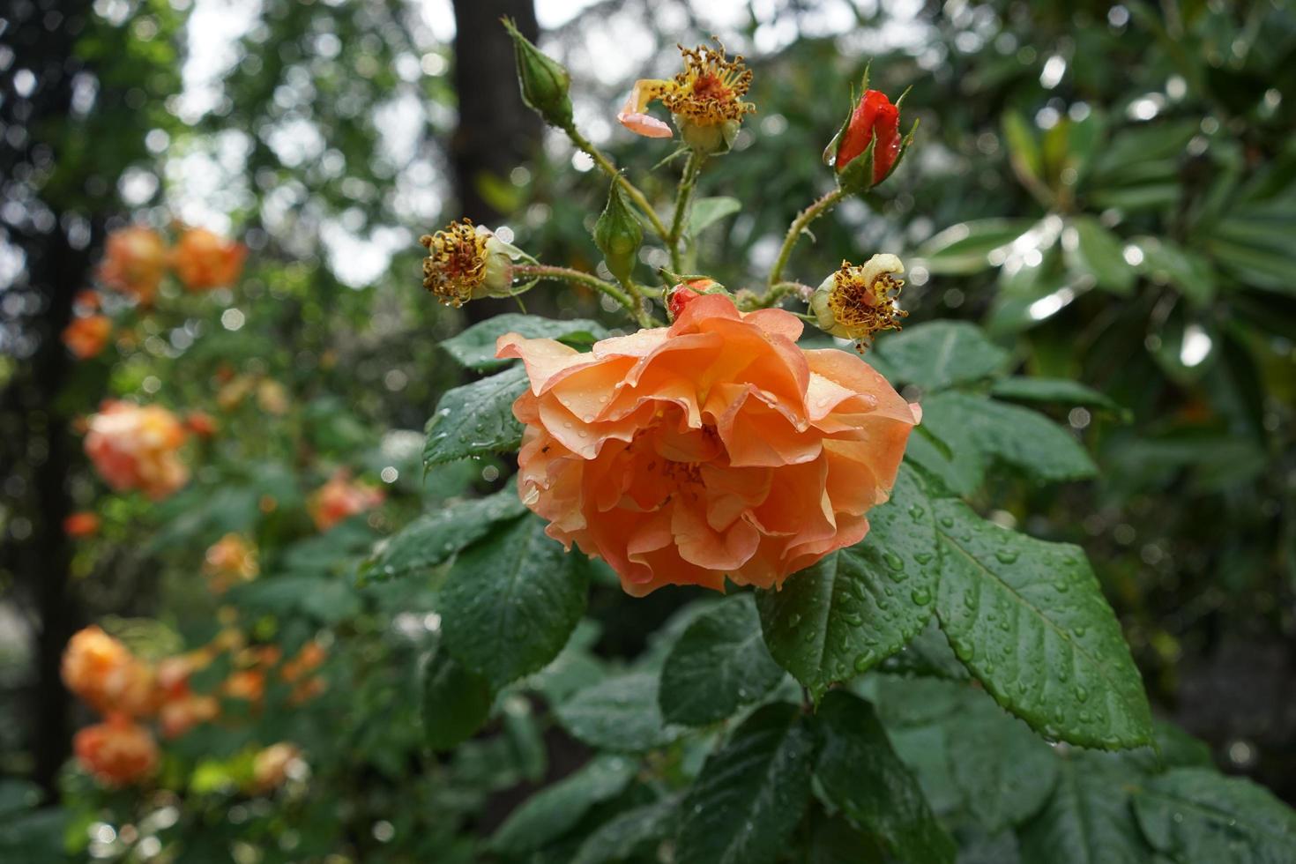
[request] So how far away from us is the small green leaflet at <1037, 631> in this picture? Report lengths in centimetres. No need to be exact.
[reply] 23 cm
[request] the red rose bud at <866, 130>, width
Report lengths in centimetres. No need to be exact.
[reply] 1 cm
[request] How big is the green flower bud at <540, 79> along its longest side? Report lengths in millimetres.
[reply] 27 mm
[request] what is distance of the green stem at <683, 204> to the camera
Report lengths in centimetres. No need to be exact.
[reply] 26 cm
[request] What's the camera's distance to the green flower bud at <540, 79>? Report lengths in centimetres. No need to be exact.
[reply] 27 cm
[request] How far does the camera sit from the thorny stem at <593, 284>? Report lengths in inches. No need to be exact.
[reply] 10 in
